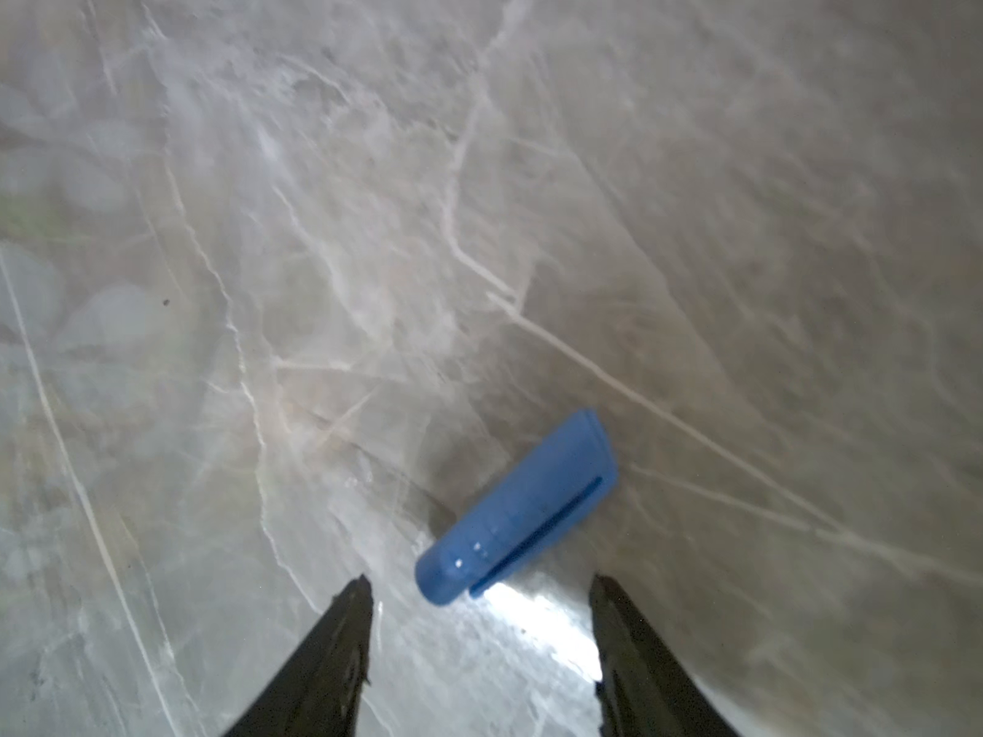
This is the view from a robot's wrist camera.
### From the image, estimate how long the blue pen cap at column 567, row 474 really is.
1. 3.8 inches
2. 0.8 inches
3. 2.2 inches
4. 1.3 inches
3. 2.2 inches

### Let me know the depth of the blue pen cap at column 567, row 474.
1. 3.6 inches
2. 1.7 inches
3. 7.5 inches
1. 3.6 inches

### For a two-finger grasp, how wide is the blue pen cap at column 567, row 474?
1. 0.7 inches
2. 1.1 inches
1. 0.7 inches

